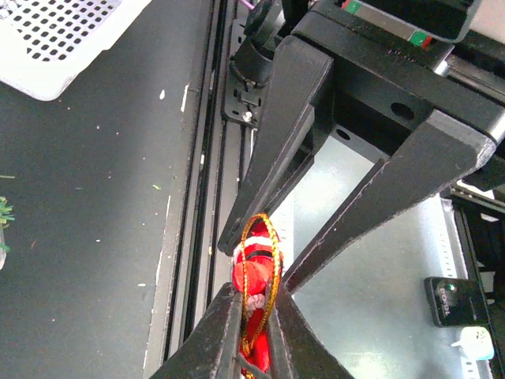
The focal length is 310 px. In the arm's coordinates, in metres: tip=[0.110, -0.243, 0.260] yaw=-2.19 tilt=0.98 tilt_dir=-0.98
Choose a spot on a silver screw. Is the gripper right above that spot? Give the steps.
Silver screw: pixel (249, 116)
Going straight down, the gripper lands at: (255, 298)
Error right in the picture: about 0.110 m
Error up in the picture: about 0.281 m
Picture right, in the arm's axes = (cos(yaw), sin(yaw)) = (cos(-2.19), sin(-2.19)) = (-0.580, -0.814)
Picture up, in the arm's axes = (-sin(yaw), cos(yaw)) = (0.814, -0.580)
Move = error right * picture right + error up * picture up = 0.110 * (-0.580, -0.814) + 0.281 * (0.814, -0.580) = (0.165, -0.253) m
New position = tip + move = (0.110, -0.243) + (0.165, -0.253) = (0.275, -0.496) m
Distance to move = sqrt(0.165^2 + (-0.253)^2) = 0.302 m
Lined up (within 0.02 m)? 0.302 >= 0.02, so no
